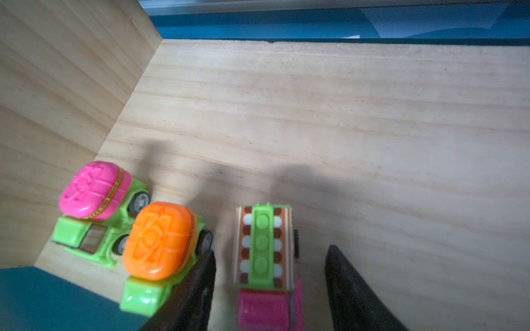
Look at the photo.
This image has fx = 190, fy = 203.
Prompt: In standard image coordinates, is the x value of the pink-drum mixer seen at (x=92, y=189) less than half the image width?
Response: yes

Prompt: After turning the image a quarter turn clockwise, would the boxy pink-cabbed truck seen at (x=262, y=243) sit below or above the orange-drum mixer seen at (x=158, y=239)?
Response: below

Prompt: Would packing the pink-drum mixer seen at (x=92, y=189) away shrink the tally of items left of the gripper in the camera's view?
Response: yes

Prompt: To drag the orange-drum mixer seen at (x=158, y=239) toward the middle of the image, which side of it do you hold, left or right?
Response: right

